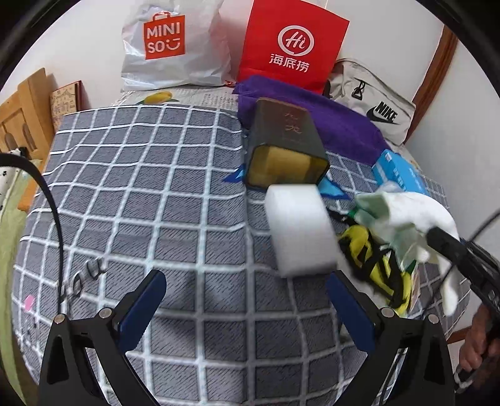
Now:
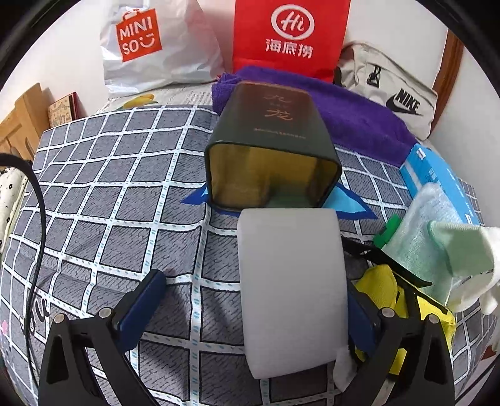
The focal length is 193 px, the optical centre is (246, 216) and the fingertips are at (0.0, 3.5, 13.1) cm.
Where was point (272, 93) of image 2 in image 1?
[286, 111]
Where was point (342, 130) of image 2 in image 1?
[330, 137]
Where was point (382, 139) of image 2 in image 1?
[359, 145]
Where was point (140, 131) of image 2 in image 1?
[174, 126]
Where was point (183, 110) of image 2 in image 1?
[209, 112]
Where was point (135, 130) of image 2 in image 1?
[169, 124]
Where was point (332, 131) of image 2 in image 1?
[322, 139]
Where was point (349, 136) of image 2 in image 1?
[334, 141]
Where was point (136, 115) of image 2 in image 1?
[168, 111]
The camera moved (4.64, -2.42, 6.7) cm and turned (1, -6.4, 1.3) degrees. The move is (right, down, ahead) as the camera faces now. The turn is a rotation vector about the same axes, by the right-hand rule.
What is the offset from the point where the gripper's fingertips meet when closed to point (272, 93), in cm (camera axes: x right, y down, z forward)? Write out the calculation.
Match in image 1: (286, 111)
Lens distortion: too large to triangulate
Depth ≈ 13.8 cm
Right of the camera ≈ 2.2 cm
Down from the camera ≈ -10.4 cm
From the fingertips = (right, down, depth) − fingertips = (2.2, -10.4, 13.8) − (0.0, 3.5, 13.1) = (2.2, -13.9, 0.7) cm
Between the fingers? no
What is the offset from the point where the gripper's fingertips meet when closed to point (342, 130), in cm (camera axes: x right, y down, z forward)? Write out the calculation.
Match in image 1: (330, 137)
Lens distortion: too large to triangulate
Depth ≈ 19.1 cm
Right of the camera ≈ 11.4 cm
Down from the camera ≈ -10.3 cm
From the fingertips = (right, down, depth) − fingertips = (11.4, -10.3, 19.1) − (0.0, 3.5, 13.1) = (11.4, -13.8, 6.0) cm
Between the fingers? no
